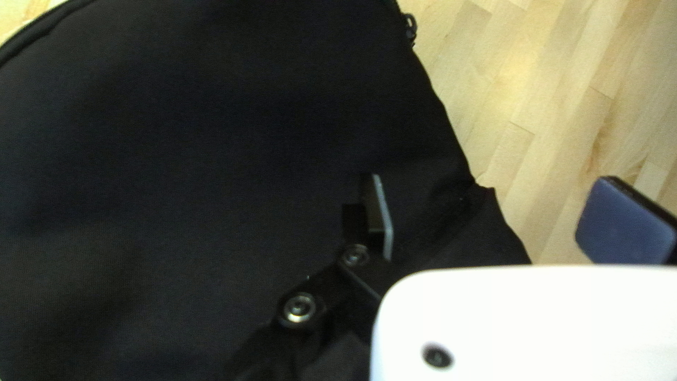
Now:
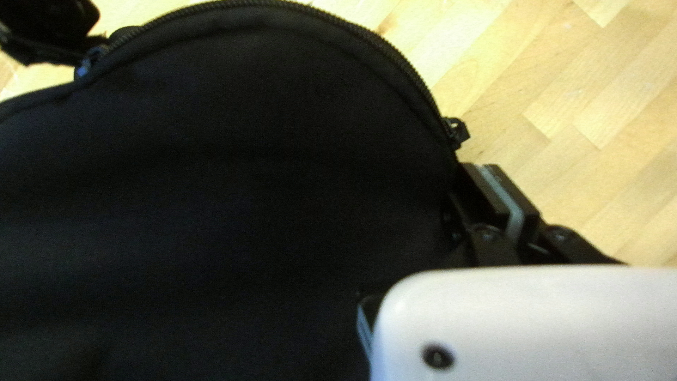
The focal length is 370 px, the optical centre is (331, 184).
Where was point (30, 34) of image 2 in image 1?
moved
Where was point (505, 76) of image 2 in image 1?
out of view
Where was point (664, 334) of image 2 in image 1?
on the gripper
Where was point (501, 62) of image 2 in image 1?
out of view
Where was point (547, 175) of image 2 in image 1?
[497, 40]
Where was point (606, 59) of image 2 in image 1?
out of view
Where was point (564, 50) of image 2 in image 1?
out of view
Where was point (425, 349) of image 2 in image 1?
on the gripper
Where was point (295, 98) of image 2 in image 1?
out of view
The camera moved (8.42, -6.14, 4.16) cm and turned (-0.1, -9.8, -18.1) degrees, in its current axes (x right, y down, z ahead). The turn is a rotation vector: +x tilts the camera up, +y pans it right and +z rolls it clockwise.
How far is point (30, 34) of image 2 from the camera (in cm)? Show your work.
Same point in image 1: it moved, so can't triangulate
Depth ≈ 14.1 cm
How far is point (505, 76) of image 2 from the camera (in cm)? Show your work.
Same point in image 1: out of view, so can't triangulate
Depth ≈ 24.9 cm
